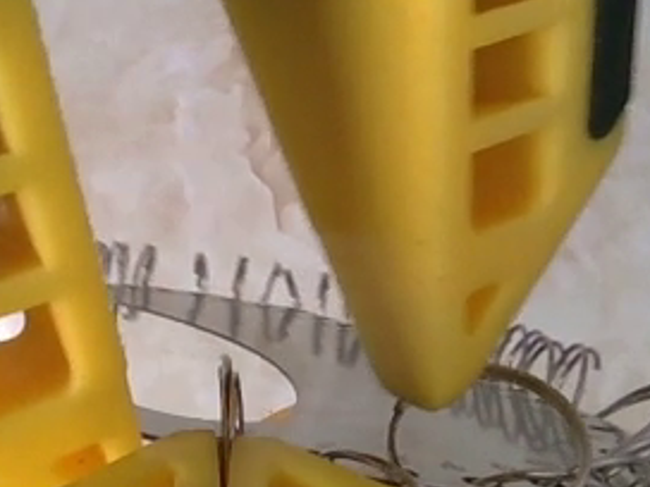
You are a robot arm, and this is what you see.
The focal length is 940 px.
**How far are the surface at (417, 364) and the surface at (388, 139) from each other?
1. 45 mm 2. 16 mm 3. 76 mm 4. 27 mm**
4.

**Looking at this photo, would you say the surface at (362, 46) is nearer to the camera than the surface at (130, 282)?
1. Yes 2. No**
1.

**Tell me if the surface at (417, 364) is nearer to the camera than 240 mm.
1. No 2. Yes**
2.

